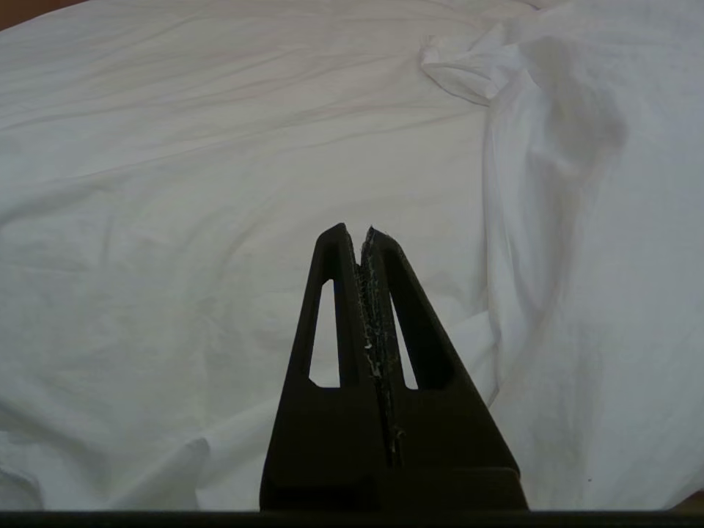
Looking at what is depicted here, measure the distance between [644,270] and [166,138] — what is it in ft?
1.334

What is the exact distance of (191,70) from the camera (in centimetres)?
65.8

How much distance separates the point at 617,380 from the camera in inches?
11.71

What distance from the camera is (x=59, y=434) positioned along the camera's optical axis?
1.195 ft

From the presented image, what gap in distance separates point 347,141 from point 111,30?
2.290 feet

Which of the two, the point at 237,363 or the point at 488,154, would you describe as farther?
the point at 488,154

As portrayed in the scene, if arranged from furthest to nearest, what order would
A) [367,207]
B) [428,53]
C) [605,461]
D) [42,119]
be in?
[428,53] > [42,119] > [367,207] > [605,461]

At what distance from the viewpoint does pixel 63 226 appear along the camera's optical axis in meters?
0.381

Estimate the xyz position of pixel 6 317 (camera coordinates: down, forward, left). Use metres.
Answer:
(0.044, 0.370, 0.285)

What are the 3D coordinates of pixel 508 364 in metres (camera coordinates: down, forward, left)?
(0.070, 0.336, -0.109)

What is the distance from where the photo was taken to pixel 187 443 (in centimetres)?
34.8

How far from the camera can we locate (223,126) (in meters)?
0.474

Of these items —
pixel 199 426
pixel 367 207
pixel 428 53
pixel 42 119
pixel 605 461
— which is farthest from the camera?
pixel 428 53

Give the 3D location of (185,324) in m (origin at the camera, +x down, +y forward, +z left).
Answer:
(0.048, 0.367, 0.132)

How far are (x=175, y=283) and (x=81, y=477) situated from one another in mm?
173

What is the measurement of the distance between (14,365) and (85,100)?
33.5 centimetres

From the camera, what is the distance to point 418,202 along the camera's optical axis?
39.8cm

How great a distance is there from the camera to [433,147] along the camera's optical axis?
0.434 m

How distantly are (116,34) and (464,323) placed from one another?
850 mm

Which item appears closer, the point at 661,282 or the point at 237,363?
the point at 661,282

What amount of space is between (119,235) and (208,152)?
0.358ft

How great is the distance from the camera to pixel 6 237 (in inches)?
14.84
